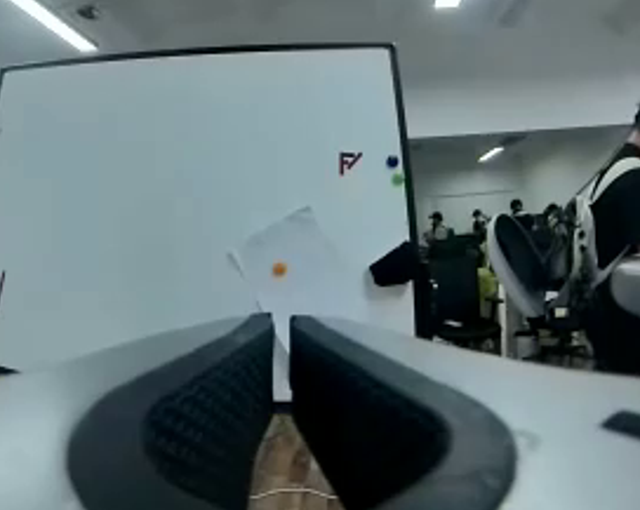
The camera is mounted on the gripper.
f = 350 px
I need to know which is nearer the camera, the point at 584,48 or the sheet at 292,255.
the sheet at 292,255

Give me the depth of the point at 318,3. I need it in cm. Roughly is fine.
346 centimeters

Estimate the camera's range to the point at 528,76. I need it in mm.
3837 millimeters

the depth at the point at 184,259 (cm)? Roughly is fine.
85 centimeters

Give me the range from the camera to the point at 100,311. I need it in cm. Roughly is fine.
84 centimeters

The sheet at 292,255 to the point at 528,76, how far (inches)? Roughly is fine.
181 inches

